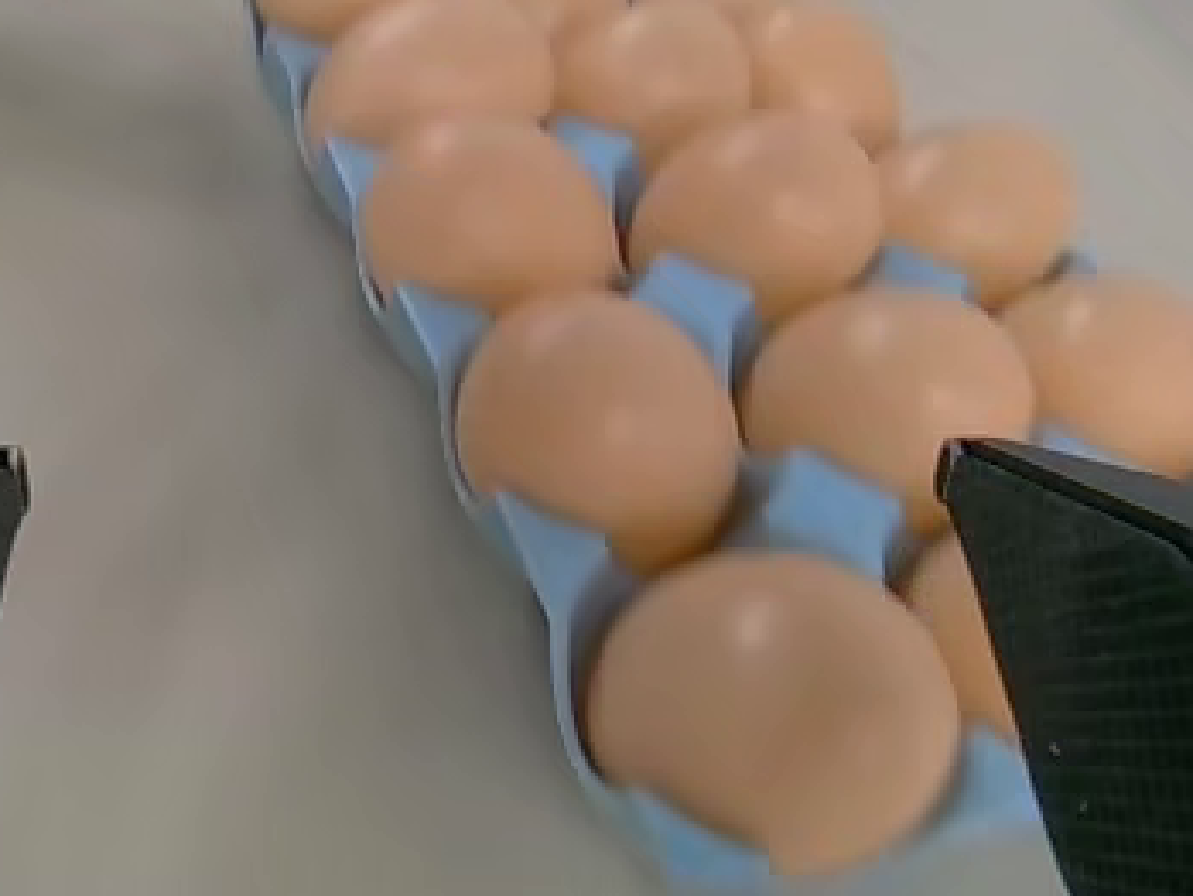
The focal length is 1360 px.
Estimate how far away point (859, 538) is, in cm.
19.7
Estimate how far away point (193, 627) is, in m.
0.20
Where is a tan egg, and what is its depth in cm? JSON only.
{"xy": [763, 692], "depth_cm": 16.5}
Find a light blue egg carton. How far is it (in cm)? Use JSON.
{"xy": [801, 504], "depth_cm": 19.9}
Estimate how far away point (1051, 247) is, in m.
0.27
